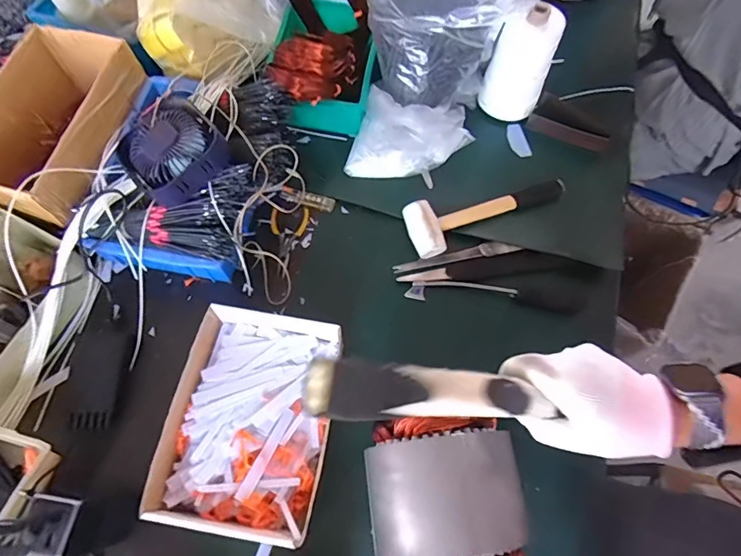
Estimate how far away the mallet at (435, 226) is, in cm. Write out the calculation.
Opposite edges: (413, 247), (561, 181)
True span ≈ 24.8 cm
Span in the image = sqrt((561 - 413)^2 + (247 - 181)^2) = 162 px
Focal length ≈ 450 px
Depth = focal length * true span / span in the image = 450 * 24.8 / 162 = 68.9 cm
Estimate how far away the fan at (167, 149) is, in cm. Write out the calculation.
Opposite edges: (139, 114), (205, 187)
True span ≈ 12.5 cm
Span in the image = sqrt((205 - 139)^2 + (187 - 114)^2) = 98 px
Depth = focal length * true span / span in the image = 450 * 12.5 / 98 = 57.4 cm
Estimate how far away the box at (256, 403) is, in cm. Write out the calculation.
Opposite edges: (262, 311), (218, 535)
True span ≈ 27.7 cm
Span in the image = sqrt((262 - 218)^2 + (535 - 311)^2) = 228 px
Depth = focal length * true span / span in the image = 450 * 27.7 / 228 = 54.7 cm
